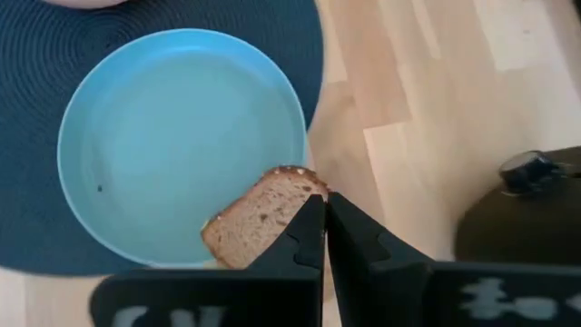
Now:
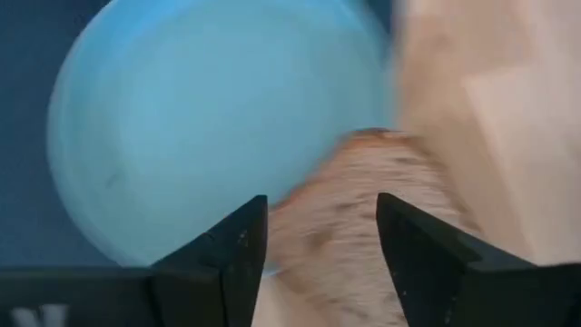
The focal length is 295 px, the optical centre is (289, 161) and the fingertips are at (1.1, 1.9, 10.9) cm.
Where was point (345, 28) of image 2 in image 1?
[279, 87]
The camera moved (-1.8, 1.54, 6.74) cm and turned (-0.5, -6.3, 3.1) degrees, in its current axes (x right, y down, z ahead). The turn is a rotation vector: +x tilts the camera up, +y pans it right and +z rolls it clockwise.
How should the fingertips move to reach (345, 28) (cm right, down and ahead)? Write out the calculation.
Same point in image 1: (279, 87)
Lens distortion: small
With the camera's turn undone = (279, 87) rotated by (0.5, 6.3, -3.1) degrees = (307, 84)
Shift in y = 84 - 28 = 56 px
Pixels from centre = 84 - 161 = -77 px
Depth = (focal length × move down - pixels from centre × move ahead) / shift = (295 × 1.54 - (-77) × 6.74) / 56 = (454.3 - (-518.98)) / 56 = 973.28 / 56 = 17.4 cm
Right of the camera = (x - centre x) × depth / focal length = (345 - 289) × 17.4 / 295 = 3.3 cm
Down from the camera = (y - centre y) × depth / focal length = (28 - 161) × 17.4 / 295 = -7.8 cm
Offset = (right, down, depth) - fingertips = (3.3, -7.8, 17.4) - (1.1, 1.9, 10.9) = (2.2, -9.7, 6.5) cm
Would closing now pinch that exact spot? no
